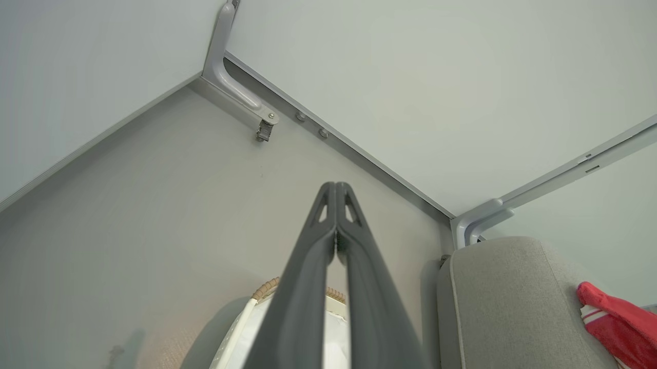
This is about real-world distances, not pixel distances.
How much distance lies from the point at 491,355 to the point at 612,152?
2.062ft

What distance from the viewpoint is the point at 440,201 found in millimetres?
876

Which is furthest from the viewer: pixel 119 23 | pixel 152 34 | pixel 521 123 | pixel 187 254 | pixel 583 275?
pixel 521 123

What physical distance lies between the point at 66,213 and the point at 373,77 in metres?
0.664

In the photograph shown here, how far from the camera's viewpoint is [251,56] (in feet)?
2.182

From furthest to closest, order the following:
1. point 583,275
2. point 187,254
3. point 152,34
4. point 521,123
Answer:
point 521,123 > point 583,275 > point 187,254 > point 152,34

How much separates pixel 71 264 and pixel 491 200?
40.54 inches

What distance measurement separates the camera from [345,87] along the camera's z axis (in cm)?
67.0

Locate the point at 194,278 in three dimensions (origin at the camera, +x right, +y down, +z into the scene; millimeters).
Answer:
(-237, 180, 431)

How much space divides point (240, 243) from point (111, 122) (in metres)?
0.305

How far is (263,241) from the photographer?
538 mm

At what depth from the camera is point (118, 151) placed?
466 mm

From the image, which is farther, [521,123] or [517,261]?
[521,123]

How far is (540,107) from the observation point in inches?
23.51

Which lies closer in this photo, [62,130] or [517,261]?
[62,130]

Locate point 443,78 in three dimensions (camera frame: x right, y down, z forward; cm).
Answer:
(27.3, -23.5, 60.1)

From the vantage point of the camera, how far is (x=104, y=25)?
27.0 centimetres

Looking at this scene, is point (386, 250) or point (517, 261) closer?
point (517, 261)

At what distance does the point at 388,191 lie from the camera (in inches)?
35.09

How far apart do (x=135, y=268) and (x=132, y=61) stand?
32.0 cm

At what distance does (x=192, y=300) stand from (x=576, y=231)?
116.7cm

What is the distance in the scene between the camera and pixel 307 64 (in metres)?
0.650

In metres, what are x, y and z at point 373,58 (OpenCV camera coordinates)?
(0.105, -0.284, 0.605)
